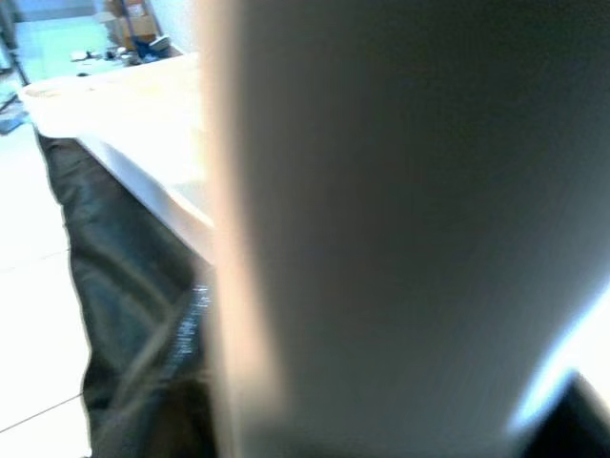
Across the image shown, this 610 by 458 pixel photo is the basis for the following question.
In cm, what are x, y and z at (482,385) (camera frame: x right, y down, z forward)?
(2.6, 2.4, 5.7)

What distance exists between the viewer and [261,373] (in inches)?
2.45

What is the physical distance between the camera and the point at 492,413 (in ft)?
0.20

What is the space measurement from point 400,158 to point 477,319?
0.081 ft

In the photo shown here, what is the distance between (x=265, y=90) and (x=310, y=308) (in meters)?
0.03

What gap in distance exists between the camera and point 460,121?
0.04 meters

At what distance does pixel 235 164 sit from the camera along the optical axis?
5.4cm

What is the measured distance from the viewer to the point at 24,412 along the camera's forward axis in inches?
28.92

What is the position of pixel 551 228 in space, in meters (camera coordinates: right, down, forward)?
(0.030, 0.001, 0.047)

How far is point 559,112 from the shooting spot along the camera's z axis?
1.65 inches

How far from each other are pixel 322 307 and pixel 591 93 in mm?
40

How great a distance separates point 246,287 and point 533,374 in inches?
1.79

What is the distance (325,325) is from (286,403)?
0.02 metres

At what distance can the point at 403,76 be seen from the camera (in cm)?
4.2

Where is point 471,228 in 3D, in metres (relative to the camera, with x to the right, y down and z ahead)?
(0.020, 0.001, 0.047)

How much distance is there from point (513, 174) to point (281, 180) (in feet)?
0.09

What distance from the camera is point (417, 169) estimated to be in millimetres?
46

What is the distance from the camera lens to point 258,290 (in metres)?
0.06
